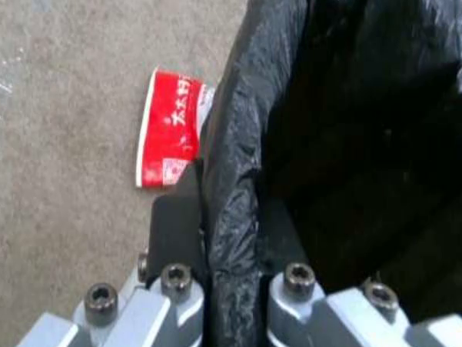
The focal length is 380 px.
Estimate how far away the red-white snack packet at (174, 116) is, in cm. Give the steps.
Physical size ≈ 14.8 cm
Endpoints: (159, 185), (184, 75)
Size in pixels = √((184 - 159)² + (185 - 75)²) = 113 px
Depth = focal length · physical size / size in pixels = 380 · 14.8 / 113 = 49.8 cm
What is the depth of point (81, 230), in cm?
41.5
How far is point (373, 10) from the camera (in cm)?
13.5
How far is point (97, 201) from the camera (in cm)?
43.8
